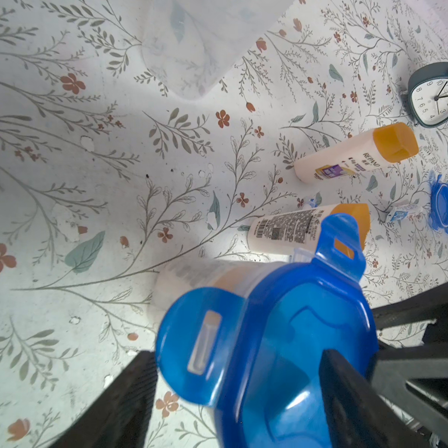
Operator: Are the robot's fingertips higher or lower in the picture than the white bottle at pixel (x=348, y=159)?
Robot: Lower.
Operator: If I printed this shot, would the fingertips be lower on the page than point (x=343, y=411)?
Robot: No.
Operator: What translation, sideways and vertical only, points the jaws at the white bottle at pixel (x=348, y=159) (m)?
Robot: Right: 0.100 m, up: 0.029 m.
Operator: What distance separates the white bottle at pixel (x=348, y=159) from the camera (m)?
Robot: 0.240 m.
